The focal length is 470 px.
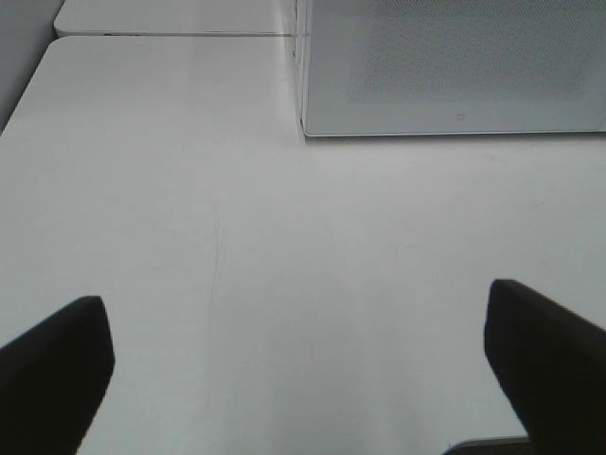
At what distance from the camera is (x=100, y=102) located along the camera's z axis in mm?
589

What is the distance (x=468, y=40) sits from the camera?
1.477 ft

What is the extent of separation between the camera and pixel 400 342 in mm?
374

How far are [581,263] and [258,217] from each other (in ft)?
0.98

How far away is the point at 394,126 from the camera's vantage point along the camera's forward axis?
0.52 meters

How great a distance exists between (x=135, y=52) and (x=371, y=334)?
1.715ft

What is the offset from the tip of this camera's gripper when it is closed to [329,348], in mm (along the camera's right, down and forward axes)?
(23, 80, 249)

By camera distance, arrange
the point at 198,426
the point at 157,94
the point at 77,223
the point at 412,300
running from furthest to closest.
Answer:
1. the point at 157,94
2. the point at 77,223
3. the point at 412,300
4. the point at 198,426

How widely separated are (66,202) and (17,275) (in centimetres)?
8.9

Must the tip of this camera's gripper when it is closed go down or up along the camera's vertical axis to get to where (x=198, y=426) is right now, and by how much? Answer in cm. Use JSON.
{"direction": "down", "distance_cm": 12.2}

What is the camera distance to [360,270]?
1.376 ft

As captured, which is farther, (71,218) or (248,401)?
(71,218)

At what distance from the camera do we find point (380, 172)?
0.50m

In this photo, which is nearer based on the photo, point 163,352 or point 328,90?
point 163,352

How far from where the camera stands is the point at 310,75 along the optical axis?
47.3cm

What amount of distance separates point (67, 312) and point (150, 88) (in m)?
0.55

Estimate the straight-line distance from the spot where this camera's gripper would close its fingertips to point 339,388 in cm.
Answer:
25.2

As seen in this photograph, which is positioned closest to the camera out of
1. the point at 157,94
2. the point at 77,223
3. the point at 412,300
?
the point at 412,300

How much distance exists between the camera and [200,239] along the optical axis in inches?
17.45

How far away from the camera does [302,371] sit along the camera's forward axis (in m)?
0.36

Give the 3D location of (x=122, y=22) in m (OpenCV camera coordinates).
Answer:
(-0.276, -0.285, 0.728)

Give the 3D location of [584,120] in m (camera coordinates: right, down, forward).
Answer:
(0.317, -0.096, 0.527)

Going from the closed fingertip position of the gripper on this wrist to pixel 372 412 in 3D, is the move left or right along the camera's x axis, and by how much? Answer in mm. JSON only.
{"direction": "right", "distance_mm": 51}

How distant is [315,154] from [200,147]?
0.433 feet

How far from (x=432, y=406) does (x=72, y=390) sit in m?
0.30

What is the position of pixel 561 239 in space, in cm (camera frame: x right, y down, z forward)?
(24.5, 3.0, 44.3)

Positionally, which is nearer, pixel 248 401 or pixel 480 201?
pixel 248 401
